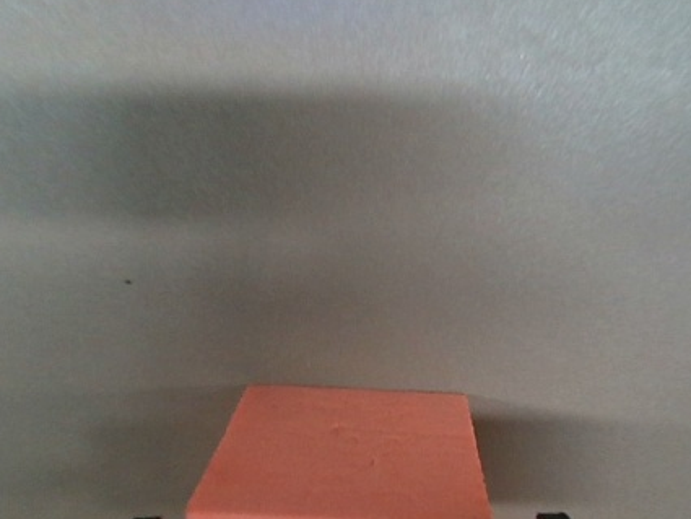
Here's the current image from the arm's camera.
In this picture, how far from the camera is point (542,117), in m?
Looks like 0.151 metres.
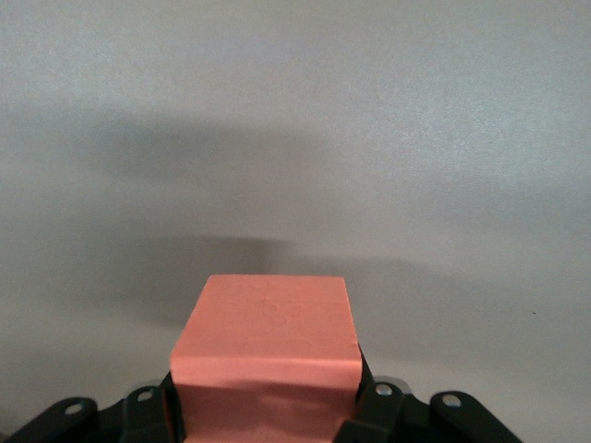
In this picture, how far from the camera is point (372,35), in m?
Looks like 0.207 metres.
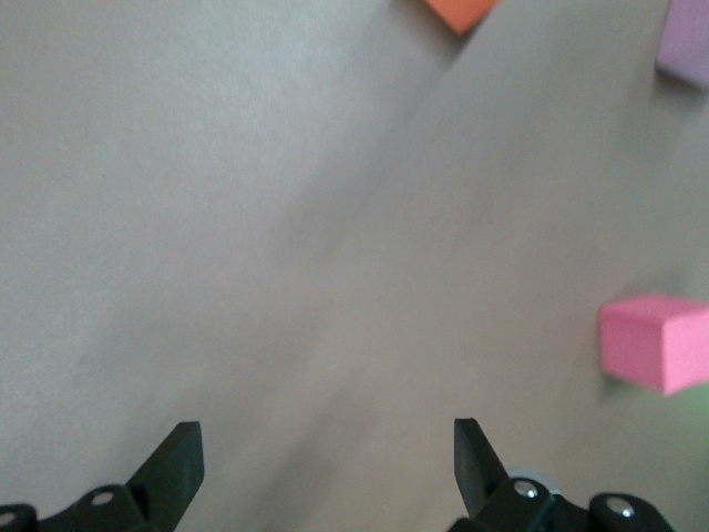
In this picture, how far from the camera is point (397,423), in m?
Looks like 0.329 metres.
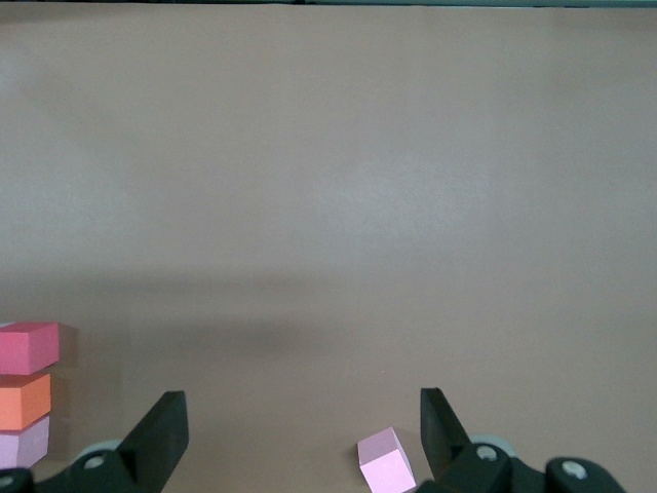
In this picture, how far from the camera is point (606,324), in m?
Looks like 0.600 metres.
